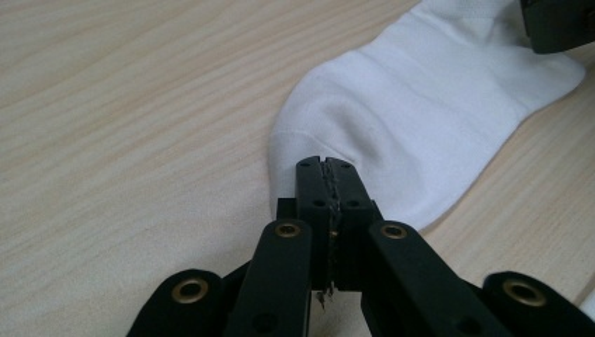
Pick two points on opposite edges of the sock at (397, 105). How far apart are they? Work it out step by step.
Real span ~ 7.9 cm
Opposite edges: (346, 53), (470, 181)
Span in the image = sqrt((470 - 346)**2 + (181 - 53)**2) = 178 px
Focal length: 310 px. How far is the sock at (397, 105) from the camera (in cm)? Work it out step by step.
Distance = focal length * real span / span in the image = 310 * 7.9 / 178 = 13.8 cm
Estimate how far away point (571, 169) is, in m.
0.135
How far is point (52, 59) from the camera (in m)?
0.135
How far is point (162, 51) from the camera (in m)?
0.144
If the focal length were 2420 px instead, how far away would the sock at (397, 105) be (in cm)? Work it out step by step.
Distance = focal length * real span / span in the image = 2420 * 7.9 / 178 = 107.4 cm
